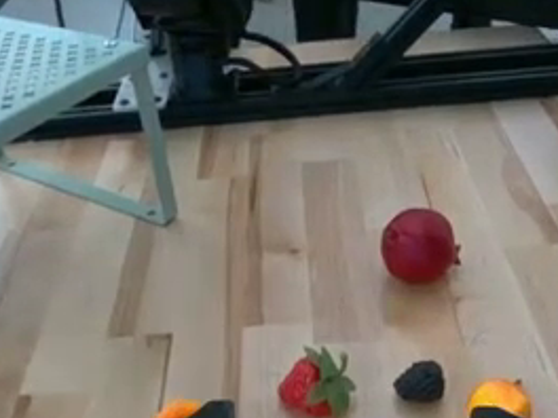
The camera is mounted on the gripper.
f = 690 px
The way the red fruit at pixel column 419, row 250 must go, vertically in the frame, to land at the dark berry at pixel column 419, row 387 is down.
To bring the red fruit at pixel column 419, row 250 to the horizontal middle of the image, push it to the left.
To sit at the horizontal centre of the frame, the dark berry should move left.
